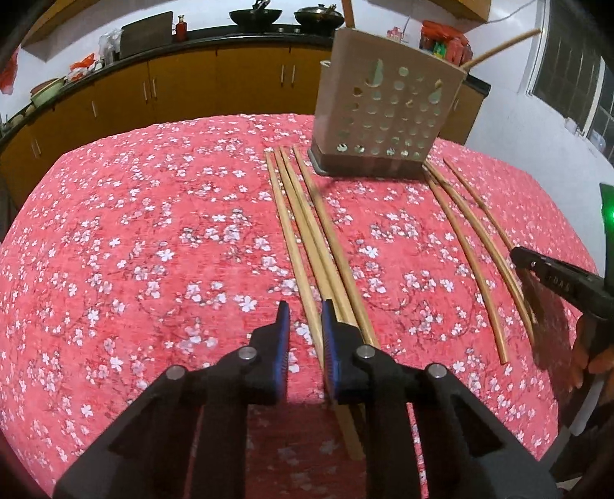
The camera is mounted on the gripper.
Query: Depth of the surface at [116, 251] from the viewer?
Options: 52.8 centimetres | 13.7 centimetres | 26.9 centimetres | 103.8 centimetres
Result: 13.7 centimetres
Query: What distance is the surface at [476, 138] from the camera at?
Options: 139.4 centimetres | 64.4 centimetres
Result: 139.4 centimetres
Query: From the camera, how far is the surface at [221, 352]?
Options: 7.0 centimetres | 11.1 centimetres | 4.4 centimetres
Result: 11.1 centimetres
Query: Tell me which of the surface at [105, 237] and the surface at [402, 372] sits nearer to the lens.
Options: the surface at [105, 237] | the surface at [402, 372]
Result: the surface at [402, 372]
Query: What's the distance from my viewpoint to the surface at [235, 108]?
Options: 217.7 centimetres | 108.7 centimetres
Result: 108.7 centimetres
Query: Can you estimate how far the surface at [105, 237] is from the surface at [221, 352]?
Options: 4.0 centimetres | 7.5 centimetres | 14.3 centimetres
Result: 14.3 centimetres
